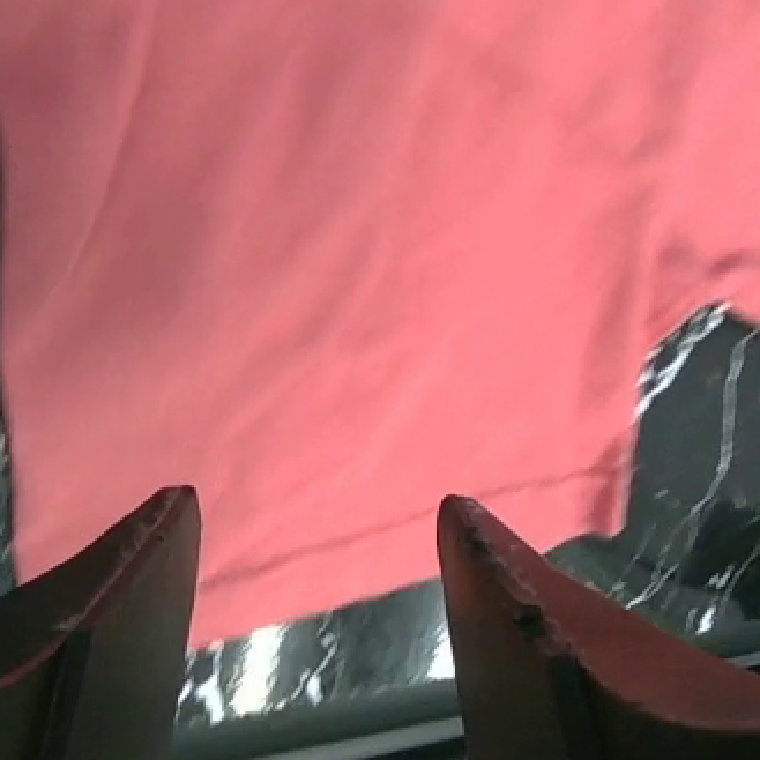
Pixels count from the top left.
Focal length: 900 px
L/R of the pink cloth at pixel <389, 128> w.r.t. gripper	Right
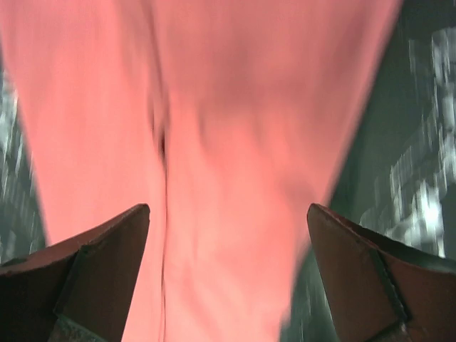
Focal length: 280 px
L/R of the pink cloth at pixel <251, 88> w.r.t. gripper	Right
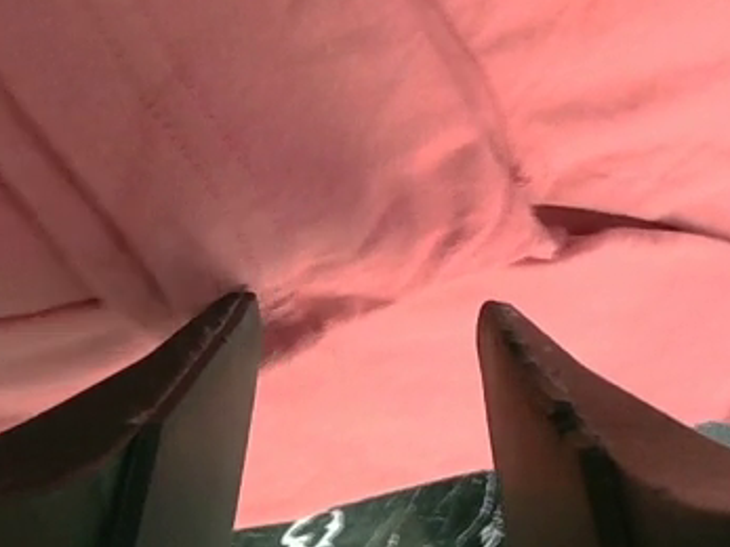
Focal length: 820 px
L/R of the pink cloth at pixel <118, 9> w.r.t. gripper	Left
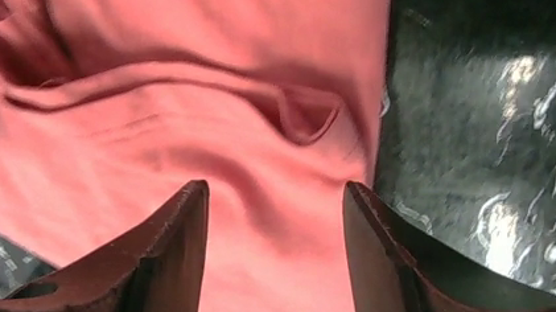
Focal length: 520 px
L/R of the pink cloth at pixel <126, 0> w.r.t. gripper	Left
